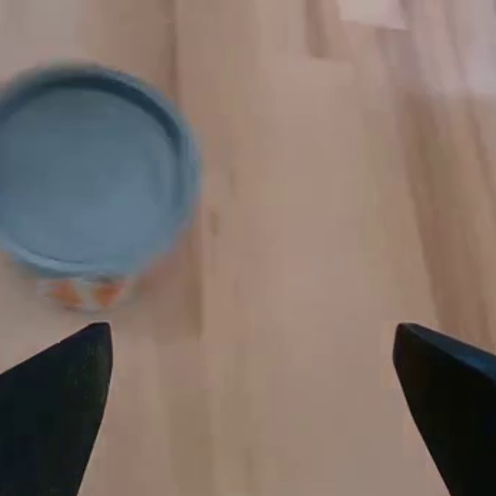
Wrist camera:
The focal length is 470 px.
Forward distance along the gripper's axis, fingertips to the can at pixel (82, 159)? 0.043 m
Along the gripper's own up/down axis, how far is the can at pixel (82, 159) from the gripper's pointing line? Up by 0.036 m
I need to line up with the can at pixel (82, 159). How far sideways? Left by 0.051 m
